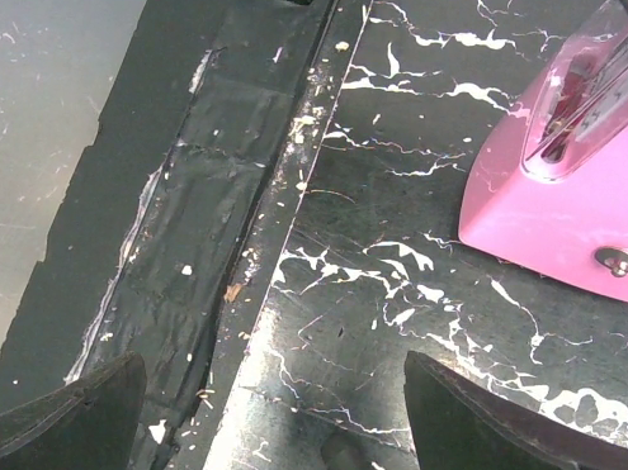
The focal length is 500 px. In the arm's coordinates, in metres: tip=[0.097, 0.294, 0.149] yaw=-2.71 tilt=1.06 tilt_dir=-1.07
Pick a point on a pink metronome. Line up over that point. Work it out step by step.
Pink metronome: at (574, 199)
Where the gripper would land: (303, 381)
Error right in the image ~ 0.115 m
Error up in the image ~ 0.068 m
Image right, in the arm's axes = (cos(yaw), sin(yaw)) = (cos(-2.71), sin(-2.71)) = (-0.908, -0.418)
Image up, in the arm's axes = (-sin(yaw), cos(yaw)) = (0.418, -0.908)
Move = error right * image right + error up * image up = 0.115 * (-0.908, -0.418) + 0.068 * (0.418, -0.908) = (-0.076, -0.110) m
Target = tip + move = (0.097, 0.294) + (-0.076, -0.110) = (0.021, 0.184) m
Distance to move = sqrt((-0.076)**2 + (-0.110)**2) = 0.134 m
Lined up before the move (within 0.02 m)? 0.134 >= 0.02, so no
